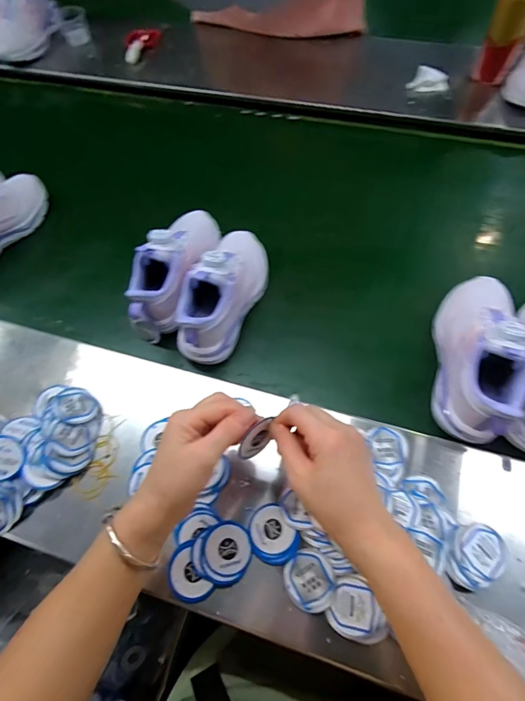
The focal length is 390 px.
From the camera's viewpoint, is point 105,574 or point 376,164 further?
point 376,164

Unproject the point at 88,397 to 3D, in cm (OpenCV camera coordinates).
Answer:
(-21.3, 5.8, 47.3)

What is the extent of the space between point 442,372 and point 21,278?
2.139 feet

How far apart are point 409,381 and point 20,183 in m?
0.675

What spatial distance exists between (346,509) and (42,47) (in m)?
1.046

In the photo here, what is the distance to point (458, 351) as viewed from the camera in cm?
44.6

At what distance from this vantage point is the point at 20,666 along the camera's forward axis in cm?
29.0

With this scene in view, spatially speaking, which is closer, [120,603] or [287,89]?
[120,603]

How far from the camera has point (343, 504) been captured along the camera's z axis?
279 mm

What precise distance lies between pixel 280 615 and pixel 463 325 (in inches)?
20.37

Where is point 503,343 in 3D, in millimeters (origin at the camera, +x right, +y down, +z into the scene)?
(252, -8, 403)

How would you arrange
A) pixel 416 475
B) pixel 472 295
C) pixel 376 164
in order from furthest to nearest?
pixel 376 164 > pixel 472 295 > pixel 416 475

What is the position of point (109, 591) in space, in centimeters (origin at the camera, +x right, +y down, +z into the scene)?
(-12.4, 19.5, 31.2)

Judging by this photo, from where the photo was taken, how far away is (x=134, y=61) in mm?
766

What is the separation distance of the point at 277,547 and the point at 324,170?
577 mm

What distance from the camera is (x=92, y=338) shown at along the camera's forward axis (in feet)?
1.863

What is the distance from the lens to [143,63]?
2.511 feet

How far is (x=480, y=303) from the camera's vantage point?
0.478 meters

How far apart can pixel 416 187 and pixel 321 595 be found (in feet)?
2.037

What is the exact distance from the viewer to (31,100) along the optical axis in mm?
836

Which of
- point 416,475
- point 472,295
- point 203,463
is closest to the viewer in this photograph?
point 203,463

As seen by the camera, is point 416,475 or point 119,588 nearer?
point 119,588

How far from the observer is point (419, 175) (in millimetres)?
654
